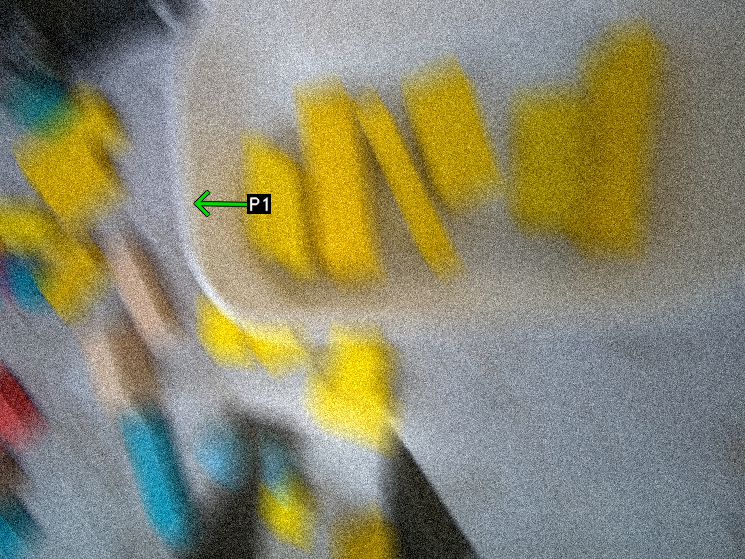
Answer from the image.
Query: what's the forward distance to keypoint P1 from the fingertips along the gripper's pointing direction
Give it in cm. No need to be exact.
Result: About 10 cm.
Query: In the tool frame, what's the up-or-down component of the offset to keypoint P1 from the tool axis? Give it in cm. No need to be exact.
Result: 5 cm up.
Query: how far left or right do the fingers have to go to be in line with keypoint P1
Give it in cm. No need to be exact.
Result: 7 cm left.
